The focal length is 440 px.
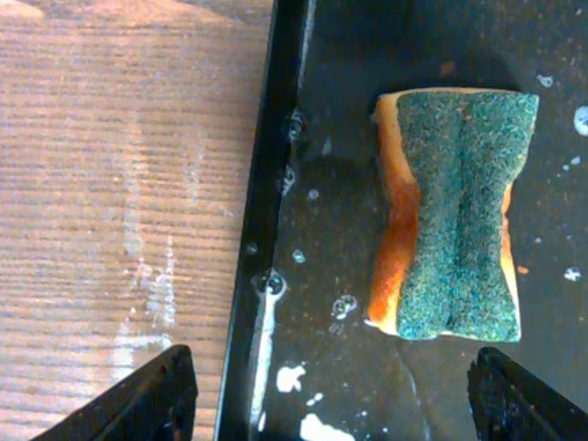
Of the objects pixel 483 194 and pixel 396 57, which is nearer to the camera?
pixel 483 194

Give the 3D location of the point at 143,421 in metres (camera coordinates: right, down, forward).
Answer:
(-0.025, 0.034, 0.077)

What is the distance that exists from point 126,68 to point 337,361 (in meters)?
0.144

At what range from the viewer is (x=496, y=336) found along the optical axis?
0.148 m

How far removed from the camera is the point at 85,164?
0.182 meters

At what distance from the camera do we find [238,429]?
17.8 cm

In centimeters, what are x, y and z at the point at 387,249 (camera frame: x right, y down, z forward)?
(3.6, 1.1, 16.7)

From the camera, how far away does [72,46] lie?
17.9 centimetres

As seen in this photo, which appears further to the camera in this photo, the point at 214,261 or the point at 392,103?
the point at 214,261

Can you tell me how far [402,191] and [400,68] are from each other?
0.051m

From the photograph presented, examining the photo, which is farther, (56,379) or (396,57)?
(56,379)

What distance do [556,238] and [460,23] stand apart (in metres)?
0.095

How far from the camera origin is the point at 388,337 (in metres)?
0.177

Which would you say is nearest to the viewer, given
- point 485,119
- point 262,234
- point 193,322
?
point 485,119

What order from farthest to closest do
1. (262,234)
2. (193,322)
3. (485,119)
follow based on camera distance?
(193,322) → (262,234) → (485,119)

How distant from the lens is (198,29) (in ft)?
0.574

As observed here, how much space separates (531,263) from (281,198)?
0.345ft

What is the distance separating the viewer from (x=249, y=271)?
0.156 metres

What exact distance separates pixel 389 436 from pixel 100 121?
0.174 m

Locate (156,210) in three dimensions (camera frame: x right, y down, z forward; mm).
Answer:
(-55, -4, 182)

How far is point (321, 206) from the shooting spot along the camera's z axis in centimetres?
17.4

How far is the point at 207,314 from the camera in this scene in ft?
0.604

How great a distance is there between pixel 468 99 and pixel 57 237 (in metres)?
0.166
